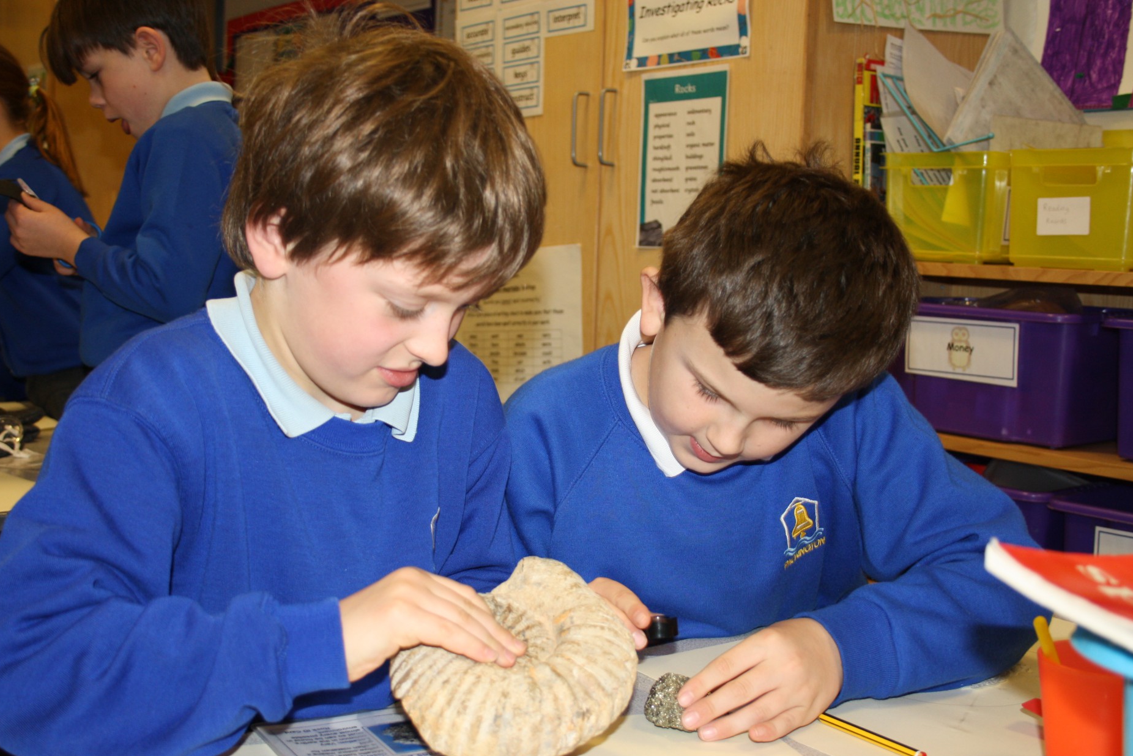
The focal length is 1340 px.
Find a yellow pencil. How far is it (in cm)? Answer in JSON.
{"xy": [874, 738], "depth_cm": 104.2}
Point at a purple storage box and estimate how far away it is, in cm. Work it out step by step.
Position in the image: (1042, 380)
Endpoints: (910, 390), (1118, 374)
Size in pixels = sqrt((1118 - 910)^2 + (390 - 374)^2) = 209 px
Actual size ≈ 27.7 cm
Depth = focal length * actual size / size in pixels = 1340 * 27.7 / 209 = 177.6 cm
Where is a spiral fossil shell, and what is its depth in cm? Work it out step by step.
Position in the image: (533, 685)
Endpoints: (421, 733), (621, 623)
Size in pixels = sqrt((621 - 421)^2 + (733 - 623)^2) = 228 px
Actual size ≈ 16.4 cm
Depth = focal length * actual size / size in pixels = 1340 * 16.4 / 228 = 96.4 cm
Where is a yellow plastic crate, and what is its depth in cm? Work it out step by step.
Position in the image: (950, 203)
Endpoints: (886, 167), (1003, 231)
Size in pixels = sqrt((1003 - 886)^2 + (231 - 167)^2) = 133 px
Actual size ≈ 18.6 cm
Depth = focal length * actual size / size in pixels = 1340 * 18.6 / 133 = 187.4 cm
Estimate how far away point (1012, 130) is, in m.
1.791
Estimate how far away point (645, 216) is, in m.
2.199
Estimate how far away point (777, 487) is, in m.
1.308
